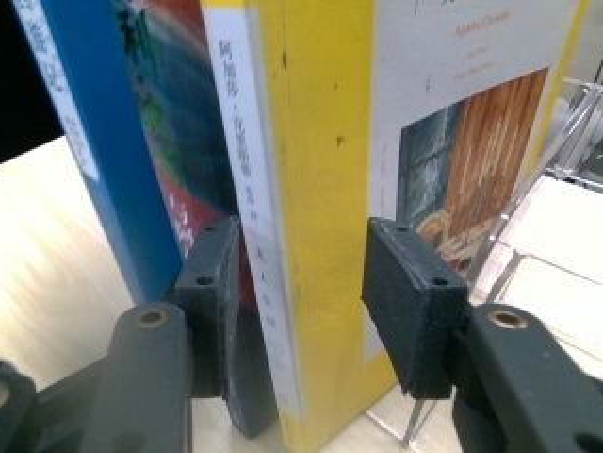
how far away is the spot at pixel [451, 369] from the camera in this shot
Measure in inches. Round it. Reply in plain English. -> Relative to the camera, the spot at pixel [451, 369] sits at a depth of 3 inches.
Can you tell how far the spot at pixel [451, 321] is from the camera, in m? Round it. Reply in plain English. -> The distance from the camera to the spot at pixel [451, 321] is 0.07 metres.
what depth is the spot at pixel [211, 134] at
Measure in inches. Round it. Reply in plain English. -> From where the picture was taken, the spot at pixel [211, 134] is about 4 inches away.
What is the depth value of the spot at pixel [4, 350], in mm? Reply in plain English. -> The spot at pixel [4, 350] has a depth from the camera of 244 millimetres.
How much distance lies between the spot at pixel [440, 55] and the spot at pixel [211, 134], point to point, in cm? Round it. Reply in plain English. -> Going straight from the spot at pixel [440, 55] to the spot at pixel [211, 134] covers 8 centimetres.
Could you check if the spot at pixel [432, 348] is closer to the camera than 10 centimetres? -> Yes.
